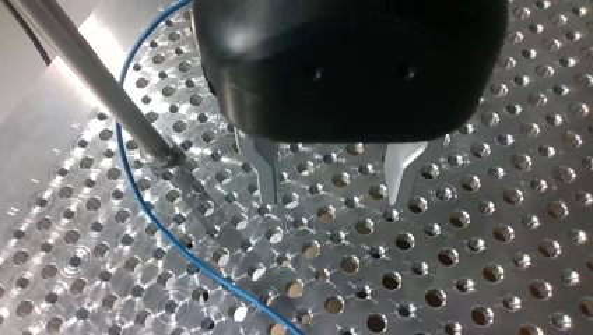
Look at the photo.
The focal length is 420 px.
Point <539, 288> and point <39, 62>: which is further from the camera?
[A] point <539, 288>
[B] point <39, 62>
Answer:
B
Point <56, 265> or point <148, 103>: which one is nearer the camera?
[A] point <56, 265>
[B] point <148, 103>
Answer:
A
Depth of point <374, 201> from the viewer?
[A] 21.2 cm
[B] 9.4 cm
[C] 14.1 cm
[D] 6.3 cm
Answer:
A
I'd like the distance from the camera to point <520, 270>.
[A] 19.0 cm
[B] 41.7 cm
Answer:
A
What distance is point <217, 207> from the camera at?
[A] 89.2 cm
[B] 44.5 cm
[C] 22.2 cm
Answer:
C
